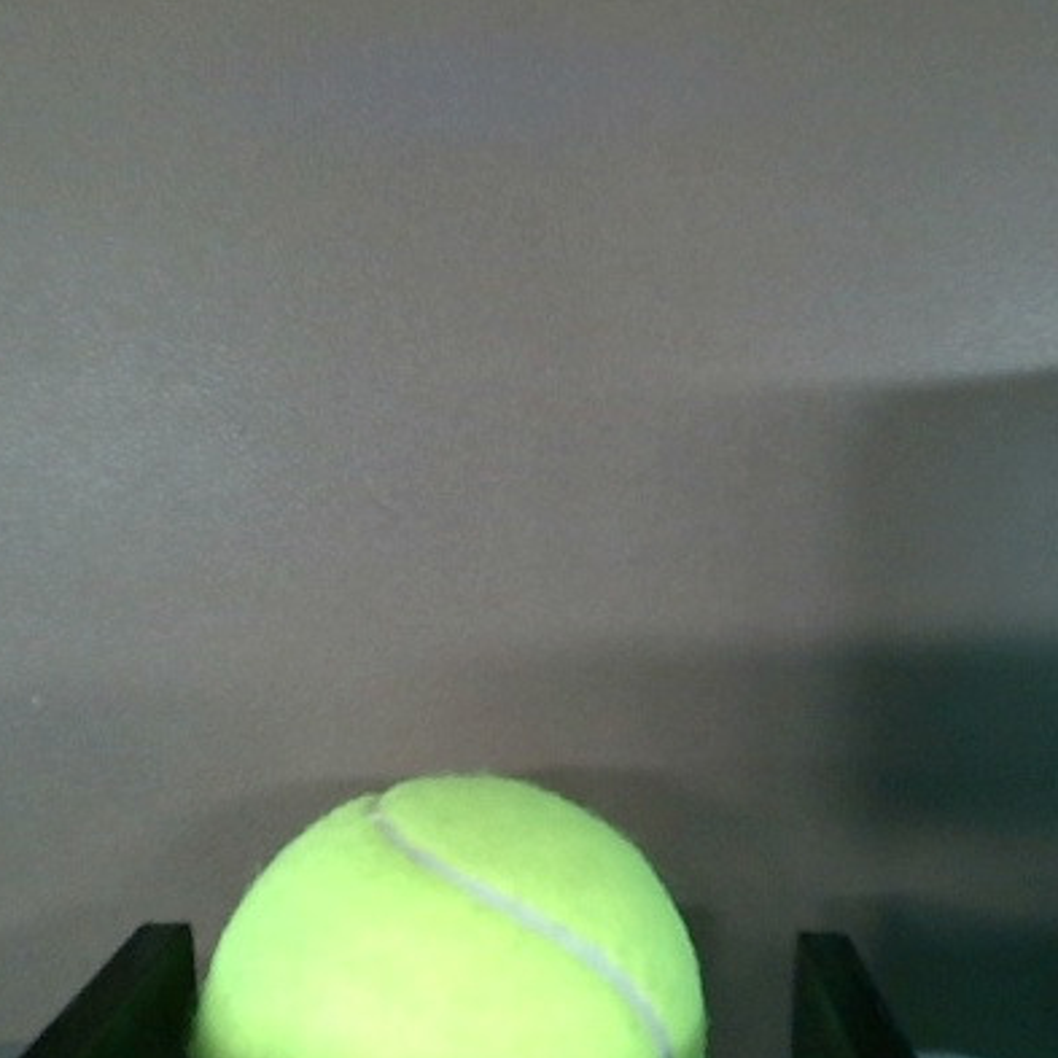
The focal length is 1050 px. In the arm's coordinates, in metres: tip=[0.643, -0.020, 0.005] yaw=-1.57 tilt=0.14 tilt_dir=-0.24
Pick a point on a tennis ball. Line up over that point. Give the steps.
Tennis ball: pixel (448, 1029)
Spot straight below the gripper: (503, 956)
Offset right in the image ~ -0.005 m
Offset up in the image ~ 0.008 m (measured in the arm's xy plane; from this camera angle, the point appears below the landing spot)
Image right, in the arm's axes = (cos(yaw), sin(yaw)) = (cos(-1.57), sin(-1.57)) = (0.001, -1.000)
Image up, in the arm's axes = (-sin(yaw), cos(yaw)) = (1.000, 0.001)
Move = offset right * image right + offset up * image up = -0.005 * (0.001, -1.000) + 0.008 * (1.000, 0.001) = (0.008, 0.005) m
Goal = tip + move = (0.643, -0.020) + (0.008, 0.005) = (0.651, -0.015) m
Length of the move = sqrt(0.008**2 + 0.005**2) = 0.009 m
Lined up before moving (within 0.02 m)? 0.009 < 0.02, so yes
